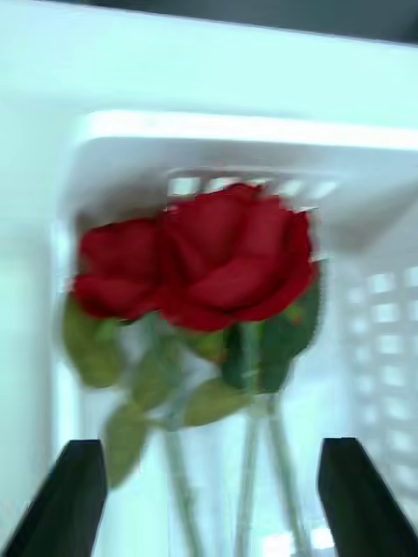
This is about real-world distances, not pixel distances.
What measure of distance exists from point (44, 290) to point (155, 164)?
13.5 centimetres

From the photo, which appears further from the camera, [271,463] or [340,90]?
[340,90]

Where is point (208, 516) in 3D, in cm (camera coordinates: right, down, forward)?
(0.3, 17.2, 24.6)

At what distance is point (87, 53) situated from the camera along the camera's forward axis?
296 mm

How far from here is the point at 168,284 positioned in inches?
7.60

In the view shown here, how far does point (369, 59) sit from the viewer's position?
34.0 centimetres

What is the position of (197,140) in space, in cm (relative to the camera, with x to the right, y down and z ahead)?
(-0.4, -7.4, 18.2)

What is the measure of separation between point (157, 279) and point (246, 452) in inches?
6.04

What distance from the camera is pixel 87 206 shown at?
234mm

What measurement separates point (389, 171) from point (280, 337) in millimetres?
125

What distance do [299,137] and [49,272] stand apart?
0.20 m

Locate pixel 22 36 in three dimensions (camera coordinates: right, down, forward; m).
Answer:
(-0.156, -0.208, 0.289)

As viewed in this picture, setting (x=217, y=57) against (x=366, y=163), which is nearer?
(x=366, y=163)

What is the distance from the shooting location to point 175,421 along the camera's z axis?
0.25 m

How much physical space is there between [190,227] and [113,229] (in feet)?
0.18

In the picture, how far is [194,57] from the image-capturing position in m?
0.31

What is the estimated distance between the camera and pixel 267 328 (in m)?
0.22

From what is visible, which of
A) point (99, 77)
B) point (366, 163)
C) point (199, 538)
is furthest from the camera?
point (99, 77)

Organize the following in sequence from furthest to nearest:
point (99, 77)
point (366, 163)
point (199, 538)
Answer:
point (99, 77) → point (199, 538) → point (366, 163)

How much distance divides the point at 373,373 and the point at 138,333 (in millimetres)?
193

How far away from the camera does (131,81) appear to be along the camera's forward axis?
298 millimetres

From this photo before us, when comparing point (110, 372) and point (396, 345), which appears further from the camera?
point (396, 345)

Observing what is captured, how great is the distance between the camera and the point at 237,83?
12.34 inches
